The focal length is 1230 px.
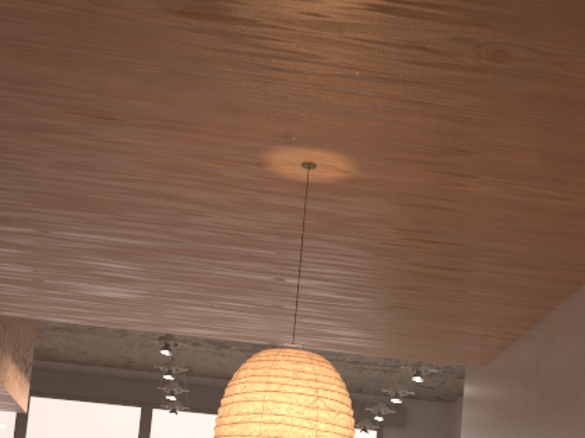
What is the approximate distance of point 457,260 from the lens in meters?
4.60

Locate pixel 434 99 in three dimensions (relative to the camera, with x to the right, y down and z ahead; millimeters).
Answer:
(372, -305, 3289)

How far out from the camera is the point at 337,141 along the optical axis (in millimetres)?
3632

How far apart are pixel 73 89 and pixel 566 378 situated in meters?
2.32

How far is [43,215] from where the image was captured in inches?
181

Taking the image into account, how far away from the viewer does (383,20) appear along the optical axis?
292 cm

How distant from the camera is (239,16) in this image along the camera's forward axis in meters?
2.98

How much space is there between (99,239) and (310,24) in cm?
206

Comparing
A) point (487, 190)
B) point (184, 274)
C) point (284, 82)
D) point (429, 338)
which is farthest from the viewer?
point (429, 338)

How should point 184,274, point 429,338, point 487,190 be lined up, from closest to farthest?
point 487,190 → point 184,274 → point 429,338

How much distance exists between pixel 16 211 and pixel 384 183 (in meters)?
1.44

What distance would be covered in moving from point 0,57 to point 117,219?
128 cm

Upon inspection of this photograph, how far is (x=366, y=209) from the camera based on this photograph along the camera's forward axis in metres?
4.17

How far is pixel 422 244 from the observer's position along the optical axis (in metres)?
4.47

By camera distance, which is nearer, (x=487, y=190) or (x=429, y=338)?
(x=487, y=190)

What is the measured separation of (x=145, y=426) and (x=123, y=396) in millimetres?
311

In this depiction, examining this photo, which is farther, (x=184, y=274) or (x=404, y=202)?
(x=184, y=274)

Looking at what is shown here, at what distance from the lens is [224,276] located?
5151 mm

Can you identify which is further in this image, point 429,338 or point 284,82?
point 429,338

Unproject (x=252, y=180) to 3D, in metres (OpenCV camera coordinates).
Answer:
(-0.13, -0.12, 4.02)

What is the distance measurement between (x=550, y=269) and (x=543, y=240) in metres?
0.35

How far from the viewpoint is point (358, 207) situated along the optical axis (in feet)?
13.6

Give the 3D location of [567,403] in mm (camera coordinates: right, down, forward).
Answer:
(1074, 710, 4726)
